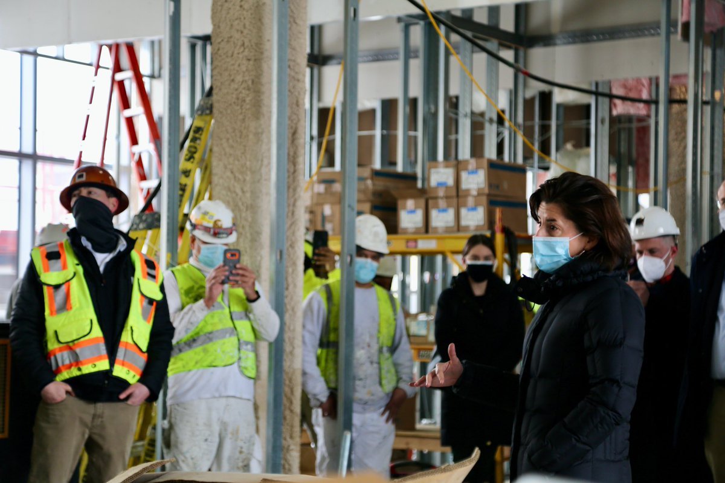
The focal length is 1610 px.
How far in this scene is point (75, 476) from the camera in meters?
8.21

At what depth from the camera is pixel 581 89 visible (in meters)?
19.3

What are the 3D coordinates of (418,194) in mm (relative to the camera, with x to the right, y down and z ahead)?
(496, -419, 14339)

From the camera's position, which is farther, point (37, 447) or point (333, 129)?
point (333, 129)

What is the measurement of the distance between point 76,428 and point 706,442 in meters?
2.91

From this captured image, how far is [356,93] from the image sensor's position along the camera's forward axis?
1065 cm

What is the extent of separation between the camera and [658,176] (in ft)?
54.5

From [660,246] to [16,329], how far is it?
3.36 metres

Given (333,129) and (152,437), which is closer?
(152,437)

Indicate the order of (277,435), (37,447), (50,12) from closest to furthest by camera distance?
1. (37,447)
2. (277,435)
3. (50,12)

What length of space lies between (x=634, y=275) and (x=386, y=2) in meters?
4.91

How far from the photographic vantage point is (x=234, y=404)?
28.1ft

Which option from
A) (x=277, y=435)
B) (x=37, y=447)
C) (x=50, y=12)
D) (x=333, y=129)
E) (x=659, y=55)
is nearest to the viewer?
(x=37, y=447)

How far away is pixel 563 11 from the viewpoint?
20661 mm

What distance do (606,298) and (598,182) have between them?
0.43 meters

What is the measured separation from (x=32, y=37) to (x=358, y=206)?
10.9 feet

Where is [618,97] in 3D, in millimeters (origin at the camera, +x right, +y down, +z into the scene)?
(3051, -1710, 19201)

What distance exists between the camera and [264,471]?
922 cm

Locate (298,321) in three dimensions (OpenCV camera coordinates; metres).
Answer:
(-0.40, 0.50, 10.09)

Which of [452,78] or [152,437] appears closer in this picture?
[152,437]

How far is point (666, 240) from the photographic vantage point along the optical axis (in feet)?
28.0

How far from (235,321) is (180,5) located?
2.68m

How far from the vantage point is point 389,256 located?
46.8ft
